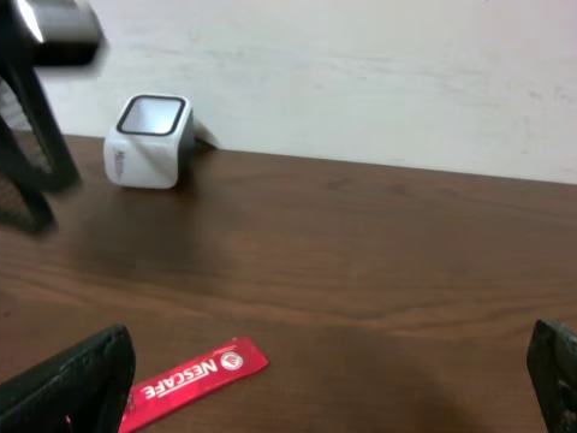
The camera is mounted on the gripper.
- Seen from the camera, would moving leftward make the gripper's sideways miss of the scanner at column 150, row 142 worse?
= no
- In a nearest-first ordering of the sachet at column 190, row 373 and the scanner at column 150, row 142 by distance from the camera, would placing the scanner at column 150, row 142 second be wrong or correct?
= correct
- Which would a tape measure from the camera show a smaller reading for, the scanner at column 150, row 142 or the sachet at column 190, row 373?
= the sachet
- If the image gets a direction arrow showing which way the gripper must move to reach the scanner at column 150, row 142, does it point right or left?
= left
